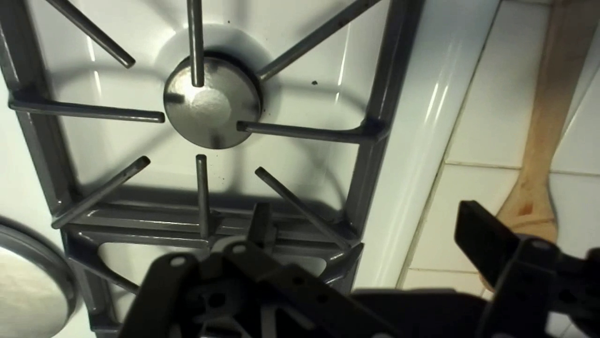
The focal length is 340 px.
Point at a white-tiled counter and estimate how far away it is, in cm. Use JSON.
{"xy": [492, 108], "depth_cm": 24.8}
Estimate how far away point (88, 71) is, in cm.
25.9
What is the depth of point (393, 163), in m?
0.273
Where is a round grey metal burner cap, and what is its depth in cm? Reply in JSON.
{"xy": [215, 110], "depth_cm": 25.0}
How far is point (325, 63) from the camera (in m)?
0.262
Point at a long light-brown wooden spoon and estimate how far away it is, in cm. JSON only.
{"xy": [543, 141], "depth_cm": 25.8}
